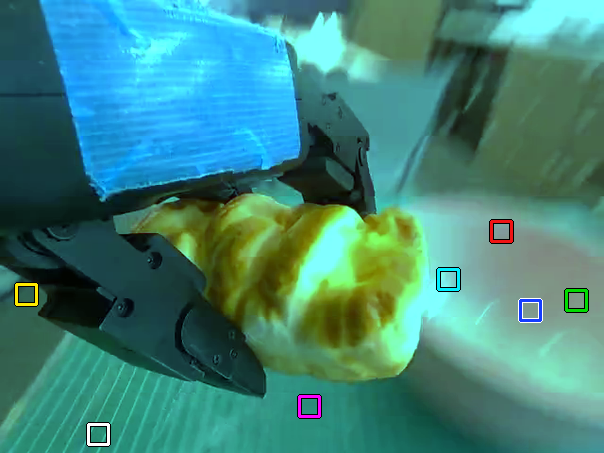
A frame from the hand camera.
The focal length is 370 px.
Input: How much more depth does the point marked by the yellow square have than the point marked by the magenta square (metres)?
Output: 0.066 meters
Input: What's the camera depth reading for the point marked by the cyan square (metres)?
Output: 0.321 meters
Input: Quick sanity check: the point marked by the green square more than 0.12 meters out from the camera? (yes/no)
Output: yes
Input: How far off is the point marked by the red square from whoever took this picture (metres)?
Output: 0.330 meters
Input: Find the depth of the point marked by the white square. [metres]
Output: 0.215 meters
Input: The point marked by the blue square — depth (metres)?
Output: 0.297 meters
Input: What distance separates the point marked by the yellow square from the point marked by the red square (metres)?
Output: 0.412 meters
